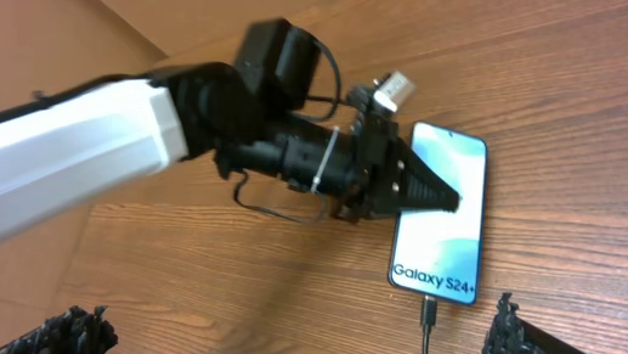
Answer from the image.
Distance between end-effector fingertips and the phone at [437, 242]? A rough figure will do.
286mm

